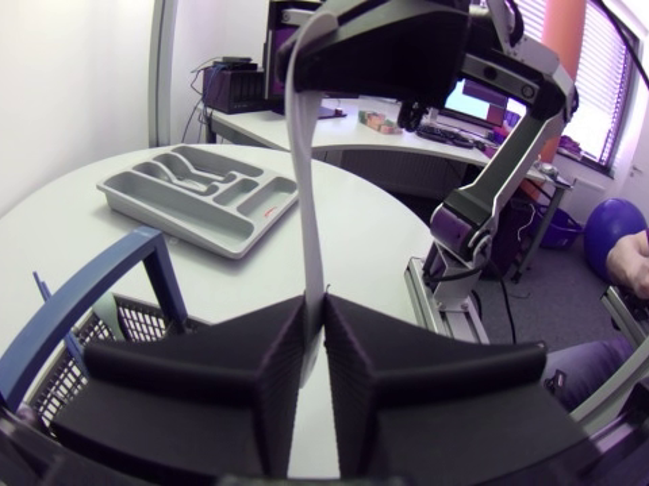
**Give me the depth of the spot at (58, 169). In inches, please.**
24.1in

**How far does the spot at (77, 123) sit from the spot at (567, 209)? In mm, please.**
3759mm

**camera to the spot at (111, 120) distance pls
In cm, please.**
82.0cm

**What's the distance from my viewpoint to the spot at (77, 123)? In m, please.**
0.645m

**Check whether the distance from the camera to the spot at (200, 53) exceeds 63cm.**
yes

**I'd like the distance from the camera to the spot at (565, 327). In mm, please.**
1411mm

